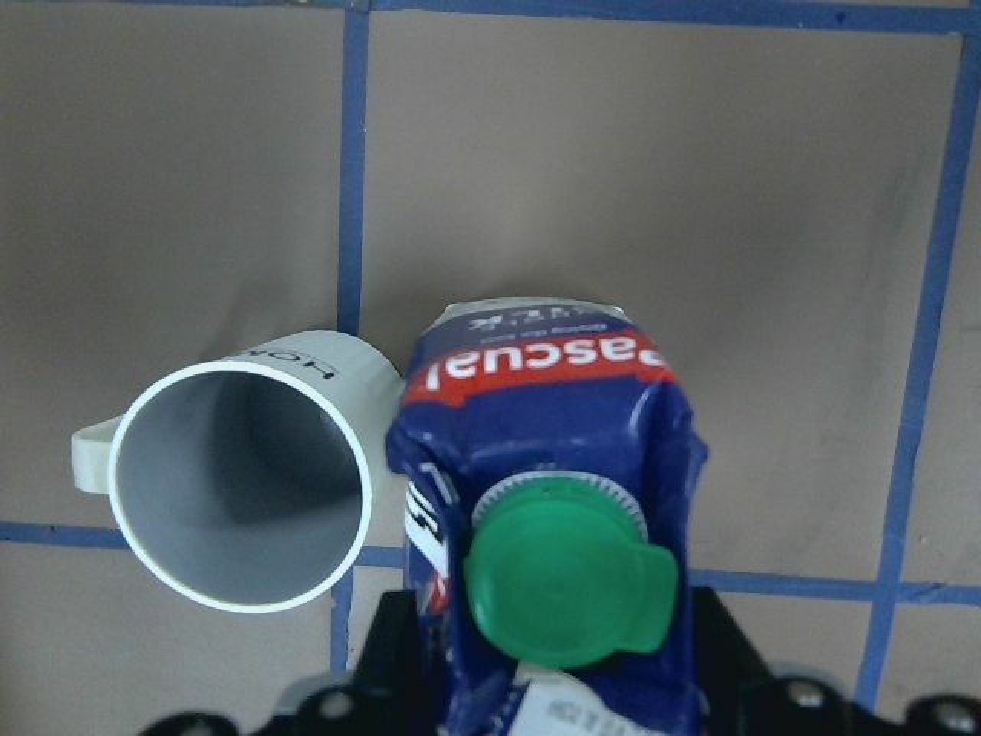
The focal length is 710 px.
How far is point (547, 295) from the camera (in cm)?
30.0
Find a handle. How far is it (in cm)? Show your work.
Position in the image: (94, 440)
Opposite edges: (84, 492), (97, 424)
Size in pixels = √((97 - 84)² + (492 - 424)²) = 69 px
Physical size ≈ 2.5 cm
Depth = focal length × physical size / size in pixels = 710 × 2.5 / 69 = 25.7 cm
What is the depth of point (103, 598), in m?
0.338
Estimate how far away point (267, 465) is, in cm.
31.7
